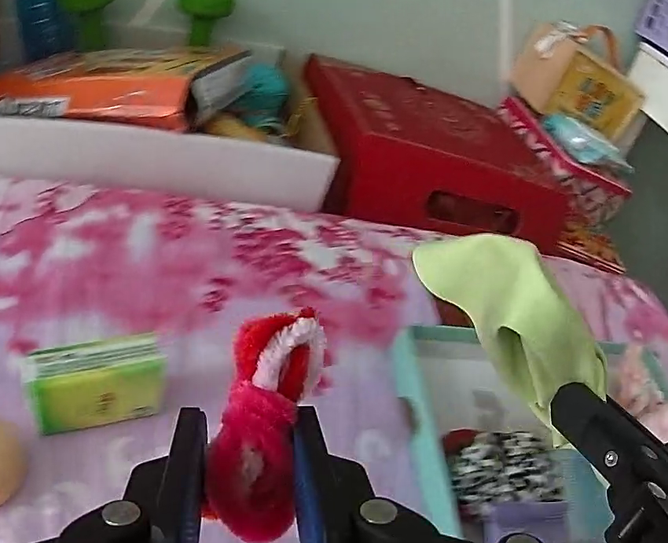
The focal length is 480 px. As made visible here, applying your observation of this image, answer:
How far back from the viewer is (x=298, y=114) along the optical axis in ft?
1.69

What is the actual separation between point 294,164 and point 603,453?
0.33 metres

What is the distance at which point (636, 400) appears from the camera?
347mm

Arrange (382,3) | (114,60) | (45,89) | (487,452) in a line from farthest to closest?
(382,3) > (114,60) > (45,89) > (487,452)

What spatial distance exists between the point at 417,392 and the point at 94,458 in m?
0.18

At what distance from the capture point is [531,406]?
17.2 centimetres

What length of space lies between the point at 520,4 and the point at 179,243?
2.207 ft

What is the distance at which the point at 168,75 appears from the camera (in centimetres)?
34.9

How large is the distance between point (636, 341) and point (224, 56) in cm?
52.6

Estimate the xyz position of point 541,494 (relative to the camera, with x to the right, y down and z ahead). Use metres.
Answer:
(0.112, 0.110, 0.215)

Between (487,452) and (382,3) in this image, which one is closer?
(487,452)

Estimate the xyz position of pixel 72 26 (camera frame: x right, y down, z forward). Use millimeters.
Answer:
(-310, -317, 485)

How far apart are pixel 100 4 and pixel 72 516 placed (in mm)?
543

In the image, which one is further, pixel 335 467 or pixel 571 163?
pixel 571 163

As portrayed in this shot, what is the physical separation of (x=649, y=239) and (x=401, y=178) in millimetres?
1053

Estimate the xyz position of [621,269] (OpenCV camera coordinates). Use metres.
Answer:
(0.472, -0.010, 0.687)

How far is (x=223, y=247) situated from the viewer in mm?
337

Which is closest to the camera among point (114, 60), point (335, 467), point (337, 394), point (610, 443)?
point (335, 467)

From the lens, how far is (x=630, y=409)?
0.35m

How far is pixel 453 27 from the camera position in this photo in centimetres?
66.6

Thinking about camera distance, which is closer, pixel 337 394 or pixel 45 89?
pixel 337 394

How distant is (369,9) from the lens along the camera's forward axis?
0.62m

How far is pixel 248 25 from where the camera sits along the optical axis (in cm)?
60.0
